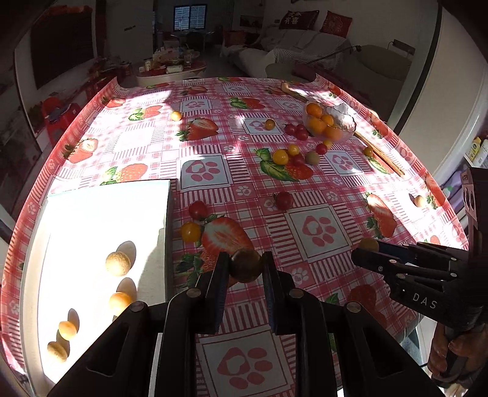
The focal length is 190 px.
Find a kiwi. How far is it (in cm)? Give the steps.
Location: (246, 266)
Endpoints: (242, 282), (250, 248)
Apparent size = √((250 − 242)² + (282 − 248)²) = 35 px
Physical size ≈ 2.2 cm
Depth = focal length × physical size / apparent size = 190 × 2.2 / 35 = 11.9 cm
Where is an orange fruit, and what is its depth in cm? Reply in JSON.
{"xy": [312, 109], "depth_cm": 34.3}
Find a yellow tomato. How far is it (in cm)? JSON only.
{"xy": [280, 157], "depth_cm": 27.2}
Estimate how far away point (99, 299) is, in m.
0.13
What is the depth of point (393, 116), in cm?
66.1
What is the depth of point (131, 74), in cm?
253.2
